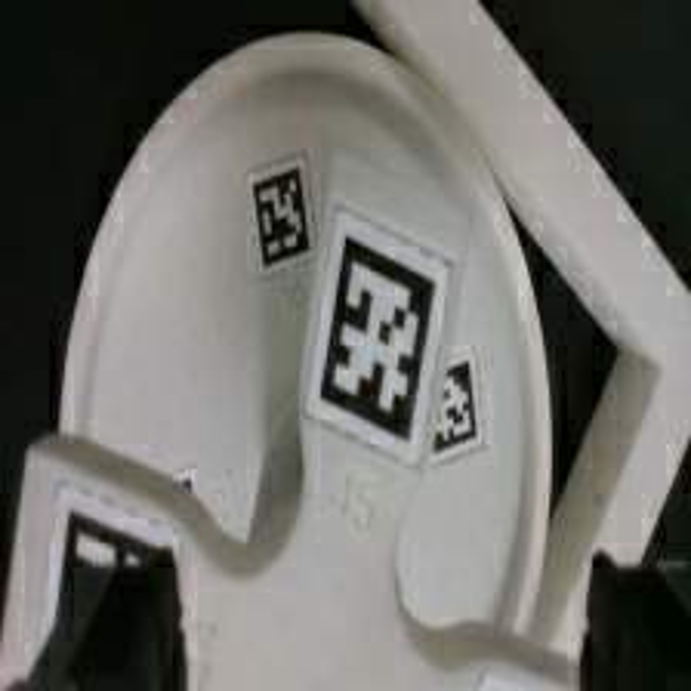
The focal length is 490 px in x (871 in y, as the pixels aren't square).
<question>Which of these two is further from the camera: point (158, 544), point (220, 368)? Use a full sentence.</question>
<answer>Ranking point (158, 544) and point (220, 368) by depth, the farther comes out as point (220, 368).</answer>
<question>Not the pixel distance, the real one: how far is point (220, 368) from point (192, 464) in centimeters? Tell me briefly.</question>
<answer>Straight-line distance, point (220, 368) to point (192, 464): 2.6 centimetres.</answer>
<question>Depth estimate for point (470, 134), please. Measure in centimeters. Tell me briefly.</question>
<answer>Looking through the camera, point (470, 134) is about 19.8 centimetres away.</answer>
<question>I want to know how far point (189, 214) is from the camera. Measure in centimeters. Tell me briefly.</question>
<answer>Looking through the camera, point (189, 214) is about 20.4 centimetres away.</answer>
